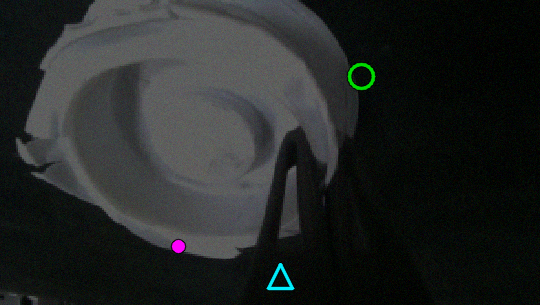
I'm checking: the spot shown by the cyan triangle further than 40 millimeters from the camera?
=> yes
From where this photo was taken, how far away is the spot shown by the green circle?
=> approximately 111 millimeters
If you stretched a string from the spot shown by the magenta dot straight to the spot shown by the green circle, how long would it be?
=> approximately 102 millimeters
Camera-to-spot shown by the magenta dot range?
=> approximately 149 millimeters
